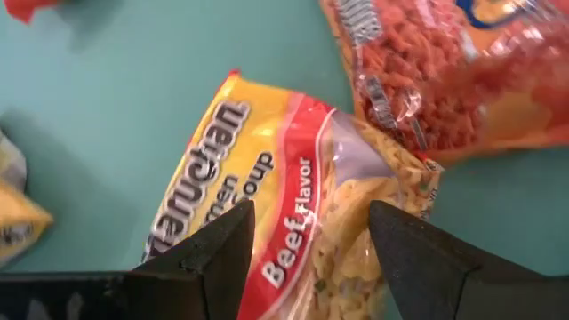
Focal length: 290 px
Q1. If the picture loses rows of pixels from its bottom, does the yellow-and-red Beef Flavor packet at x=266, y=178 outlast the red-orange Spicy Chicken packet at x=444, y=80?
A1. no

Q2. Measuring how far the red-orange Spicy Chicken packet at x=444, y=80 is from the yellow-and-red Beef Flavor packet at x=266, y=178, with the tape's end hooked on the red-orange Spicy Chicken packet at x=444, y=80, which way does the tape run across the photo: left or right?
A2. left

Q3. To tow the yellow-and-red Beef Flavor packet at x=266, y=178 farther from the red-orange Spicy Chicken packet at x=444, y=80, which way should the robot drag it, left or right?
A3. left

